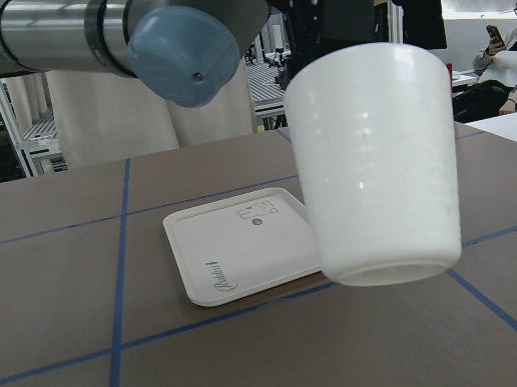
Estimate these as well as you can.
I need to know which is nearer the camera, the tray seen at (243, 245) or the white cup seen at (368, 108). the white cup
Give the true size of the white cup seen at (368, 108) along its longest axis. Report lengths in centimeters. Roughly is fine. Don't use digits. eleven centimetres
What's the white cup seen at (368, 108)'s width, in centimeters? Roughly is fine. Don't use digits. eight centimetres
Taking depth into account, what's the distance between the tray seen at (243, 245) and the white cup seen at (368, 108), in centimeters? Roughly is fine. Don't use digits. fifty-two centimetres
